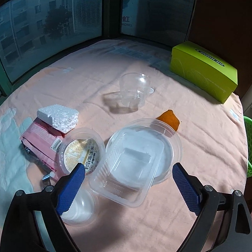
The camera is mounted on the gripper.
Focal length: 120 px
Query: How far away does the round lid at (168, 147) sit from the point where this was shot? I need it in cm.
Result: About 16.3 cm.
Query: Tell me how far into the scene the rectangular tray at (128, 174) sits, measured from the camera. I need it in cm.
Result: 14.3 cm, roughly.
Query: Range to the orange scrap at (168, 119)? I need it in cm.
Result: Estimated at 19.7 cm.
